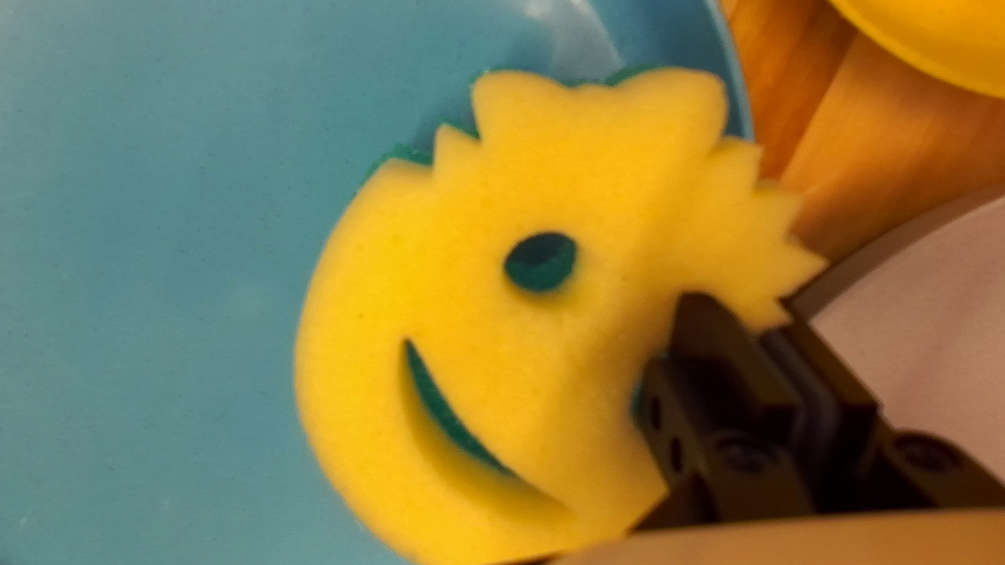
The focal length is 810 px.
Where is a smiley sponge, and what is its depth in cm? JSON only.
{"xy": [581, 266], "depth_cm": 14.6}
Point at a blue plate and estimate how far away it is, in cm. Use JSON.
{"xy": [29, 157], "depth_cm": 18.3}
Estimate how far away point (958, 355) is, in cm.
25.7
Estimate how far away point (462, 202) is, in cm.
13.9
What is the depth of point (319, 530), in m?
0.25
